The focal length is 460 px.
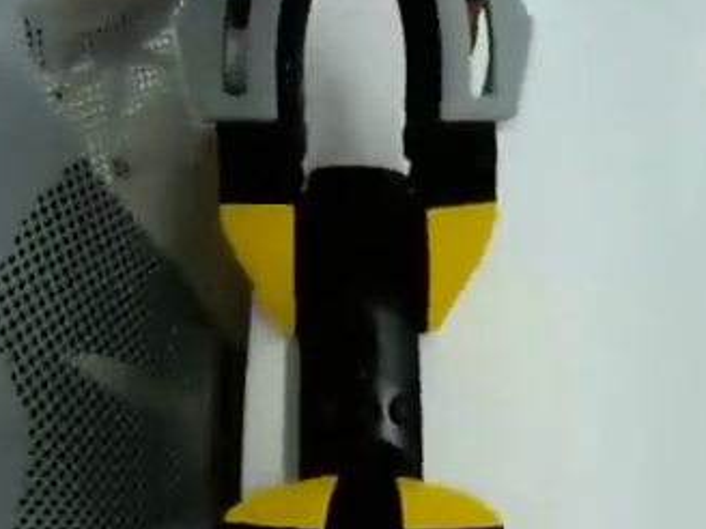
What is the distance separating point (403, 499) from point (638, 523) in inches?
4.55

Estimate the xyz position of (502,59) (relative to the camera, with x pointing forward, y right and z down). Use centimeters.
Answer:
(10.2, 3.8, -5.2)

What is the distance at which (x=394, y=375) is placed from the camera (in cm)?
13.6

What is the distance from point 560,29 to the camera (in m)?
0.221

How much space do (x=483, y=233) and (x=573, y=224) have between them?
0.246 ft

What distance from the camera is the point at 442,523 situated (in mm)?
79

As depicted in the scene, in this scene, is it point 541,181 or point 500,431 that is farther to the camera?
point 541,181

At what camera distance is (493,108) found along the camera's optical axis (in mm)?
108

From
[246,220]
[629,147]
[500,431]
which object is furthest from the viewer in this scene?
[629,147]

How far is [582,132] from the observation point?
0.192m

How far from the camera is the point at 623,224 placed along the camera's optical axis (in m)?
0.175

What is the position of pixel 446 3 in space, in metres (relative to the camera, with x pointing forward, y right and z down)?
(0.096, 0.023, -0.063)

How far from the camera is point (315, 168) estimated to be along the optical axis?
165 millimetres

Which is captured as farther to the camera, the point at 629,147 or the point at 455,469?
the point at 629,147

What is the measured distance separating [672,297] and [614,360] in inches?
1.78

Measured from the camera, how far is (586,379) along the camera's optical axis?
15.1cm

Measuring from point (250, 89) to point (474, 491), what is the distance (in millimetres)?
141

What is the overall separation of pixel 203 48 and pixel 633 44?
0.261 metres

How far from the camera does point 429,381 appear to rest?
0.150 m

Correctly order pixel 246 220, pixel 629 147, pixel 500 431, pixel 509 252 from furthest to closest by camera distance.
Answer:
pixel 629 147 > pixel 509 252 > pixel 500 431 > pixel 246 220

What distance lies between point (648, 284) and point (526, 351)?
0.068 metres

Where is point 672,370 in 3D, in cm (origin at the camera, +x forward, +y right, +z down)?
(15.2, 13.2, 4.5)
